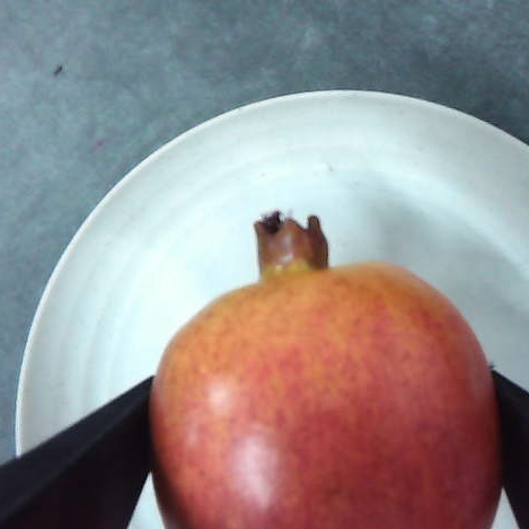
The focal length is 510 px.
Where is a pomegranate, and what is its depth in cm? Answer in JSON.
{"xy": [324, 408], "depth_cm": 8.0}
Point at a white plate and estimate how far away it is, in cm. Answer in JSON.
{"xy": [414, 185], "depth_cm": 17.4}
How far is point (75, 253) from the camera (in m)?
0.176
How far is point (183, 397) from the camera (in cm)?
8.7
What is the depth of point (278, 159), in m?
0.179
